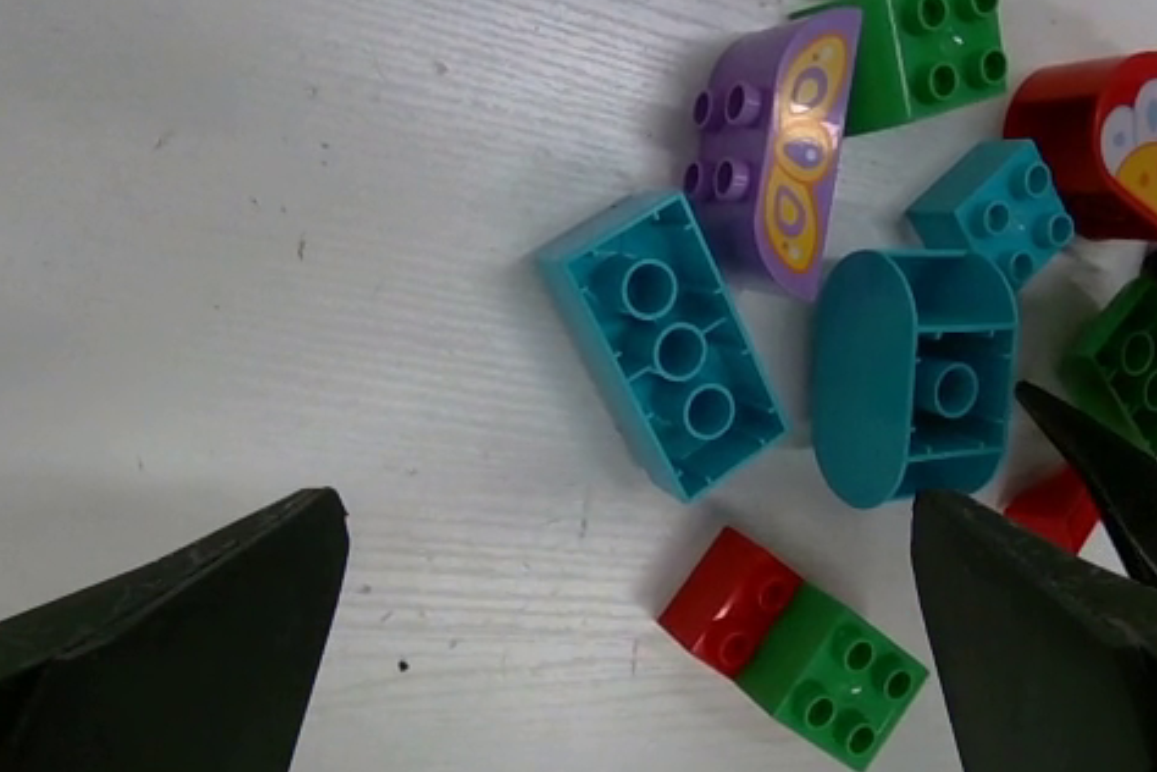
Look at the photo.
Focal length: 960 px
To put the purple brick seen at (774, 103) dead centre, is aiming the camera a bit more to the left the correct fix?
No.
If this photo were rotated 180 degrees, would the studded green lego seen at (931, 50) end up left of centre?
Yes.
